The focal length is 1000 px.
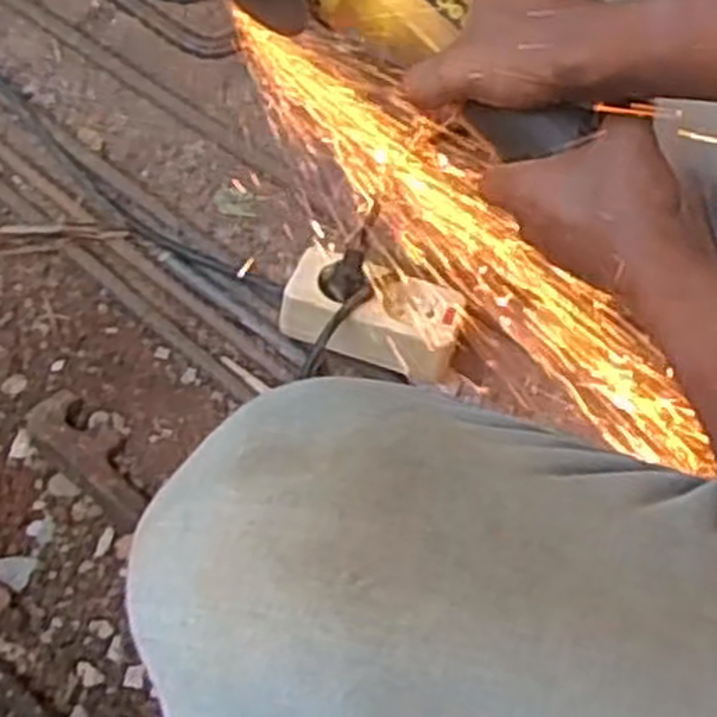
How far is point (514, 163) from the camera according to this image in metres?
0.508

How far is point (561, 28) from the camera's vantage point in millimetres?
449

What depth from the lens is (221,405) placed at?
688 mm

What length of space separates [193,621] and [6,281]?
52.6cm

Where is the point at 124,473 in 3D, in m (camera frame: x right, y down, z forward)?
(-0.150, 0.074, 0.669)

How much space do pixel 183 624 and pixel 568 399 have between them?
437mm

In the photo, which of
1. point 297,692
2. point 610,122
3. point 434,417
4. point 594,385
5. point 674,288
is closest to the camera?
point 297,692

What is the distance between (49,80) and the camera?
2.401 ft

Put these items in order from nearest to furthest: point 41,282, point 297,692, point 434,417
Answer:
1. point 297,692
2. point 434,417
3. point 41,282

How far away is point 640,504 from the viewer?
0.899ft

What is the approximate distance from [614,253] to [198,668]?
28.6 centimetres

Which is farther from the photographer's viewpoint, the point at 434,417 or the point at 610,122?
the point at 610,122

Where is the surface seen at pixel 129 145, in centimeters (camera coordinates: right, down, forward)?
(-16.3, -15.2, 72.3)

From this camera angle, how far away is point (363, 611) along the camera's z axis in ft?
0.741

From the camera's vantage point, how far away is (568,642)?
0.238m

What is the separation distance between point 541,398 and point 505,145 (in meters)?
0.191

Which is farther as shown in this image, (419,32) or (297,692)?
(419,32)

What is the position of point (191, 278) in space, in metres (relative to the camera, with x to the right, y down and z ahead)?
(-0.113, -0.055, 0.696)

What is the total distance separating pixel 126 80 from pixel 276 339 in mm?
224

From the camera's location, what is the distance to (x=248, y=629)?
0.230m

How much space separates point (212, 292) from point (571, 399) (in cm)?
25.1

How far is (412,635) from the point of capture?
22.6cm

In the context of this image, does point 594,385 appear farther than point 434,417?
Yes
